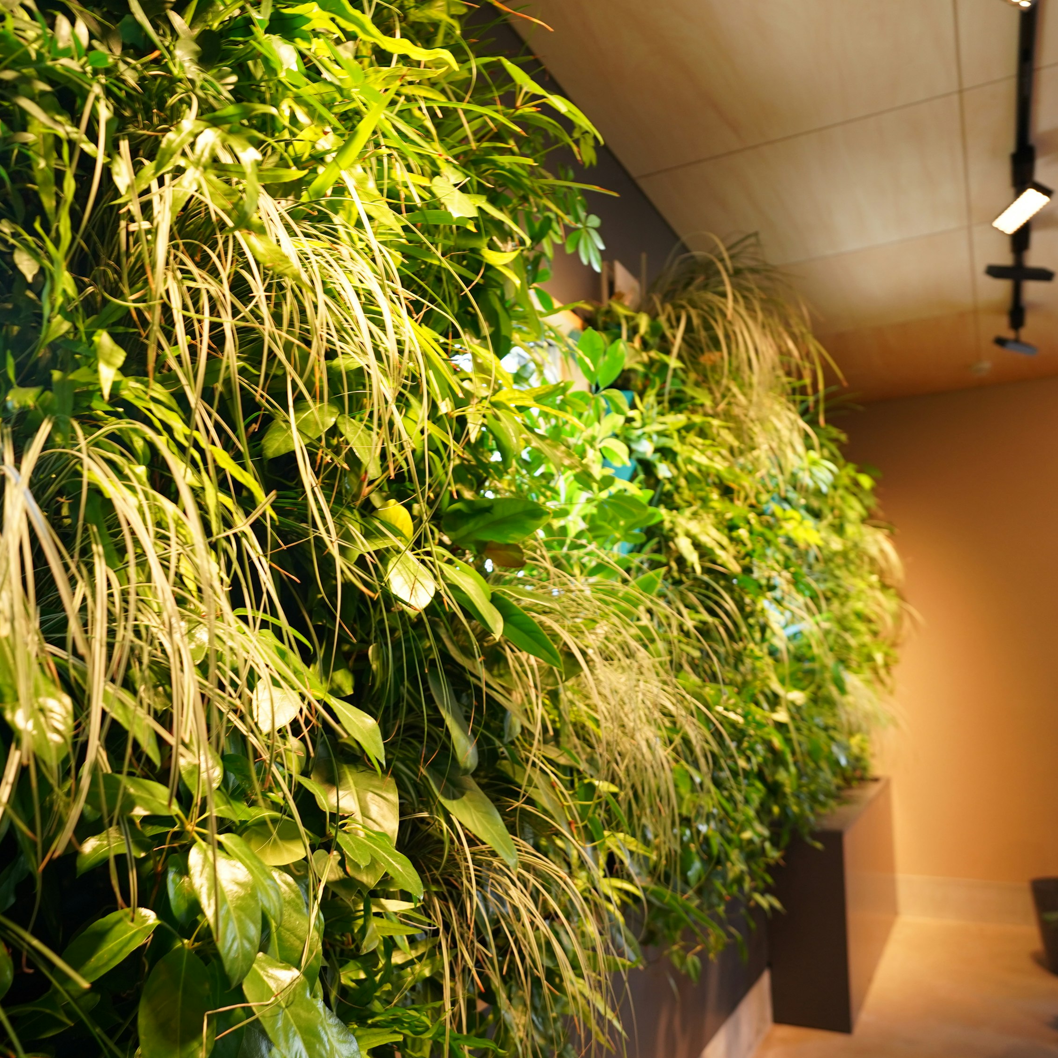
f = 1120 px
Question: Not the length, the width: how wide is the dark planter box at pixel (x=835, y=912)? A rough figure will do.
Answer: About 0.3 metres across.

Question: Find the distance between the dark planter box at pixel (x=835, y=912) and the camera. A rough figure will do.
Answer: Approximately 3.0 metres.

